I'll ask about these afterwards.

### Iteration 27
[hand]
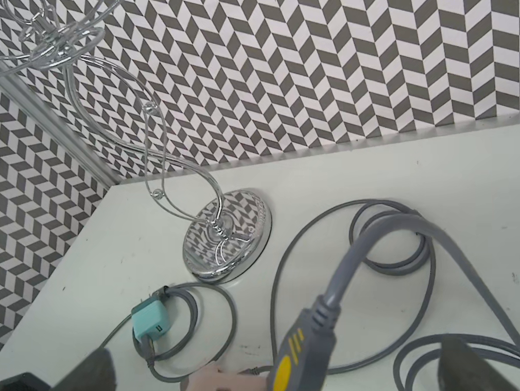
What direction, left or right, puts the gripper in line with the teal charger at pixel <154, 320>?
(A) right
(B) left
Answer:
B

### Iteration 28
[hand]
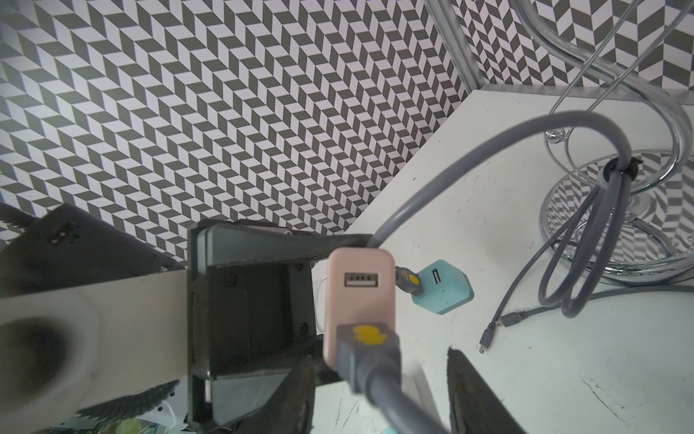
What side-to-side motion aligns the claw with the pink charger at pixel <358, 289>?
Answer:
Left by 1 mm

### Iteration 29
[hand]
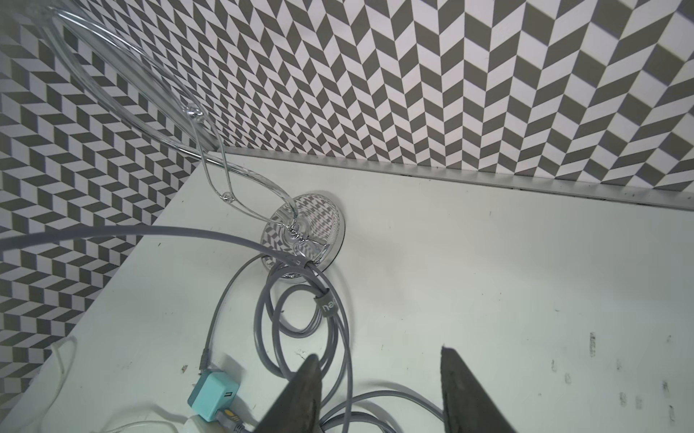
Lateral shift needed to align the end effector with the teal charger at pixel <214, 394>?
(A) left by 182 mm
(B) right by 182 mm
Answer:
A

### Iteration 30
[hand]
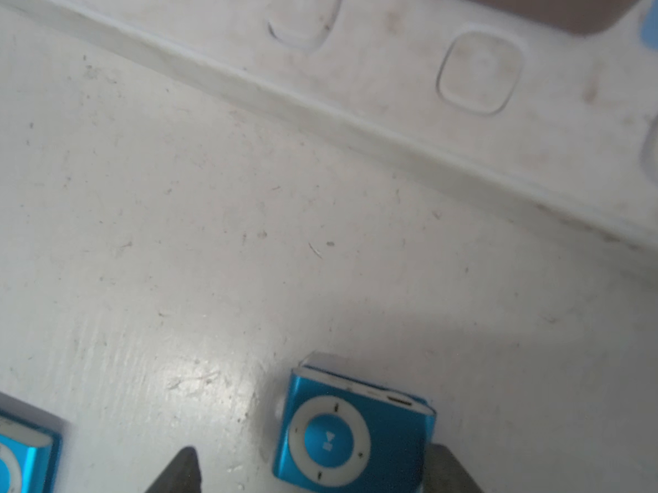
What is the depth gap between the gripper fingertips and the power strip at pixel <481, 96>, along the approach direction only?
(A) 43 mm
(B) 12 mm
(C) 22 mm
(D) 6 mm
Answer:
C

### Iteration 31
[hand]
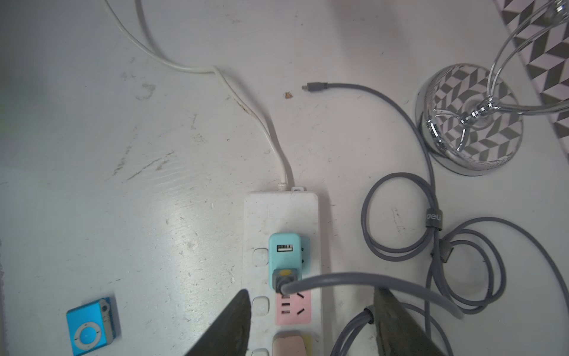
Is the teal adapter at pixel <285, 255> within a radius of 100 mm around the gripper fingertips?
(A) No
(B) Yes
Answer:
B

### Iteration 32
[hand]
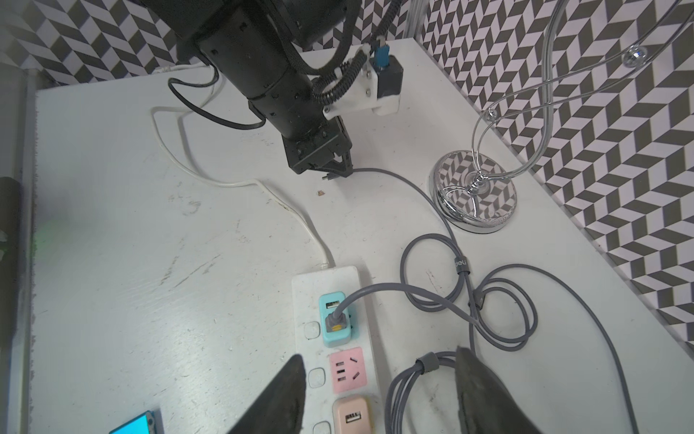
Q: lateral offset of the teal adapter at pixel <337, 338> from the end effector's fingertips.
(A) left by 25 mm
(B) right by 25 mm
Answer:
A
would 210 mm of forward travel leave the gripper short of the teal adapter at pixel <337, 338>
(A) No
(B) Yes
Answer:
A
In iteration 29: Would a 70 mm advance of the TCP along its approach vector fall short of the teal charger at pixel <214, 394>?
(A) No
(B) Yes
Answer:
B
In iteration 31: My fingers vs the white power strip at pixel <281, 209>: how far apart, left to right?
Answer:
Left by 17 mm
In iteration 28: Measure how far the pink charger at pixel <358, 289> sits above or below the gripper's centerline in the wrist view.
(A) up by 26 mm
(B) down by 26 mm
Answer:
A
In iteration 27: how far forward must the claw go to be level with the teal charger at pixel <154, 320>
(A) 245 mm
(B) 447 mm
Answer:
A
